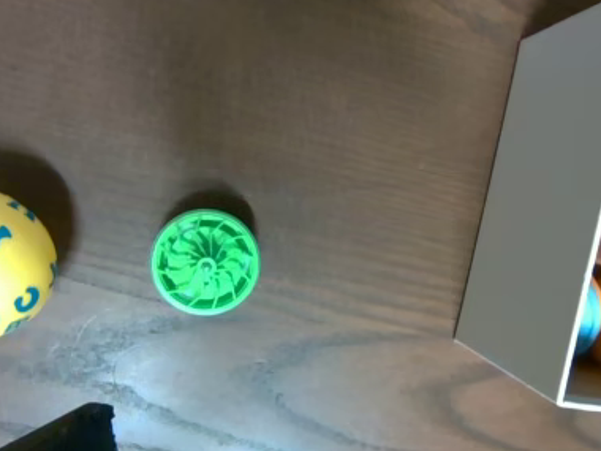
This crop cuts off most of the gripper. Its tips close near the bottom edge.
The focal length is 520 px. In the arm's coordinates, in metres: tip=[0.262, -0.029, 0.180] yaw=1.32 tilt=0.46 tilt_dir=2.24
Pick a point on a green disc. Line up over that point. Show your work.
Green disc: at (203, 261)
Where the gripper would land: (253, 289)
Gap right in the image ≈ -0.023 m
Gap up in the image ≈ 0.015 m
Image right, in the arm's axes = (cos(yaw), sin(yaw)) = (cos(1.32), sin(1.32)) = (0.248, 0.969)
Image up, in the arm's axes = (-sin(yaw), cos(yaw)) = (-0.969, 0.248)
Move = gap right · image right + gap up · image up = -0.023 · (0.248, 0.969) + 0.015 · (-0.969, 0.248) = (-0.020, -0.019) m
New position = tip + move = (0.262, -0.029) + (-0.020, -0.019) = (0.242, -0.048) m
Length of the move = √((-0.020)² + (-0.019)²) = 0.028 m
Lined up to begin with (within 0.02 m)? 0.028 ≥ 0.02, so no
